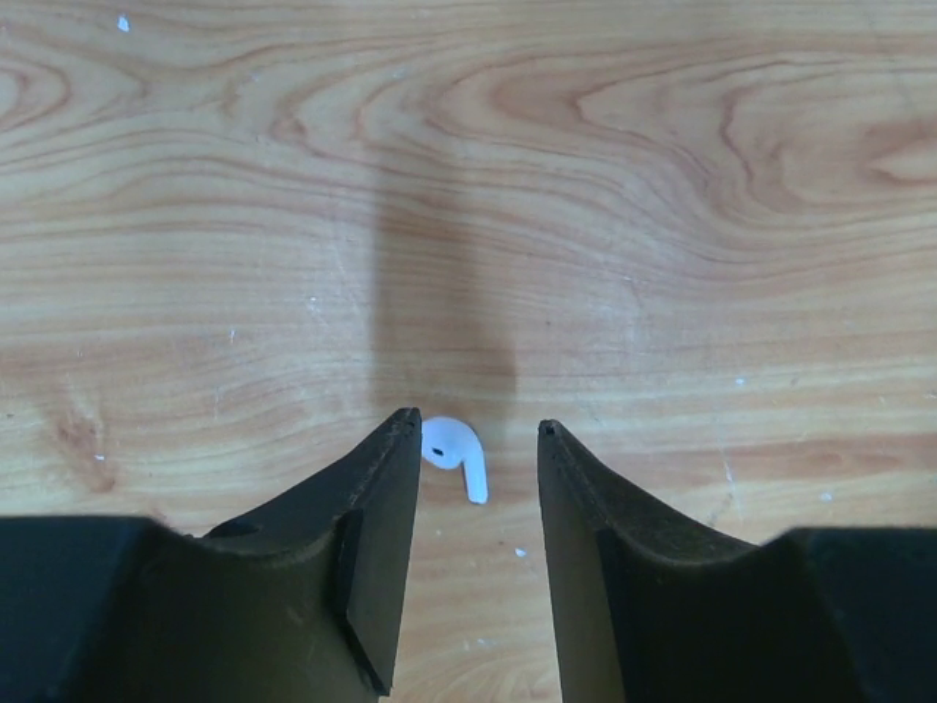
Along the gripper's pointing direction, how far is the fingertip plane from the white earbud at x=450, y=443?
about 0.011 m
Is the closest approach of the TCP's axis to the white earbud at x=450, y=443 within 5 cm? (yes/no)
yes
